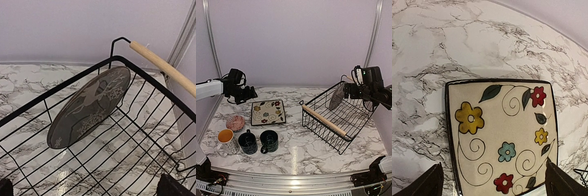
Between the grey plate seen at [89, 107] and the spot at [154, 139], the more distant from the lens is the spot at [154, 139].
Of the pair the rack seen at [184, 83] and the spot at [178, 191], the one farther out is the rack seen at [184, 83].
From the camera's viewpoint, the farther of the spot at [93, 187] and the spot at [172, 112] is the spot at [172, 112].
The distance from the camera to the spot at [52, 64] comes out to 54.5 cm.
